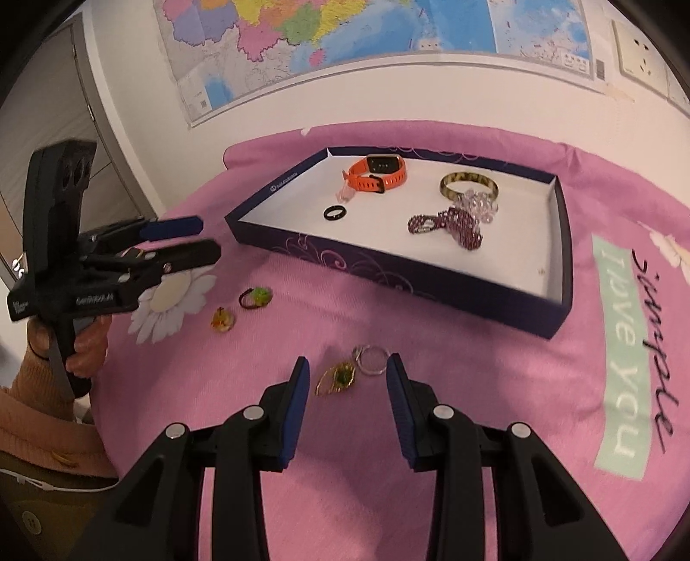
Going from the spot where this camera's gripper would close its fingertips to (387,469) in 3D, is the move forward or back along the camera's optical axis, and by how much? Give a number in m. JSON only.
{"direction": "back", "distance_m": 0.025}

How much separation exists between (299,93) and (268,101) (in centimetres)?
8.5

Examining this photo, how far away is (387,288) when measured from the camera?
0.177 meters

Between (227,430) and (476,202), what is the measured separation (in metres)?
0.217

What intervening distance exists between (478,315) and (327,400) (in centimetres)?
10.1

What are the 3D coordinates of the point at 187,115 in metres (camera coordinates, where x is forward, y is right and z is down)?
(0.534, -0.470, -0.542)

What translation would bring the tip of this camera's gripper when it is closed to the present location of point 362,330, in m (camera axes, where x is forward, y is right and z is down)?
(0.030, 0.009, -0.017)

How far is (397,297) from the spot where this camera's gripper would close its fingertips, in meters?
0.063

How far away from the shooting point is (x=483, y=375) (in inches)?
4.82

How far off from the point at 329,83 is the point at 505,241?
38.2 centimetres

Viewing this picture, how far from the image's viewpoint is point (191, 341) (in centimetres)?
18.6

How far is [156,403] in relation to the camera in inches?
5.95

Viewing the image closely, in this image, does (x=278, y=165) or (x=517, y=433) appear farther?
(x=278, y=165)

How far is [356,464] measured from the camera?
10.9 cm

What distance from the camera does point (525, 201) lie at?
210mm

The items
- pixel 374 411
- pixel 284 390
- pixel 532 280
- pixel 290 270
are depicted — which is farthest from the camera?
pixel 290 270

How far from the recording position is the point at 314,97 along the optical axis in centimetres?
36.7

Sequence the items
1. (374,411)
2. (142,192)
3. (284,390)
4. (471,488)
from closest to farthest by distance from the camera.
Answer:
(471,488)
(284,390)
(374,411)
(142,192)

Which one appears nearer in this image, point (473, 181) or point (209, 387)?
point (209, 387)

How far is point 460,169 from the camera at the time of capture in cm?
25.0

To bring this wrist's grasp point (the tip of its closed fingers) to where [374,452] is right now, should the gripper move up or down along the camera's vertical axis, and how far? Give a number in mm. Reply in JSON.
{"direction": "down", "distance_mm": 37}

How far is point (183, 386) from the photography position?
158 mm

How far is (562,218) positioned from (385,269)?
158mm

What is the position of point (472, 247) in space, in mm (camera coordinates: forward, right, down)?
(178, 93, -38)

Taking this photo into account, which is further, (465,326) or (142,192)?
(142,192)

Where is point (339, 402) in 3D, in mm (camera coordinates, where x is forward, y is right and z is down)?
(132, -4, 55)
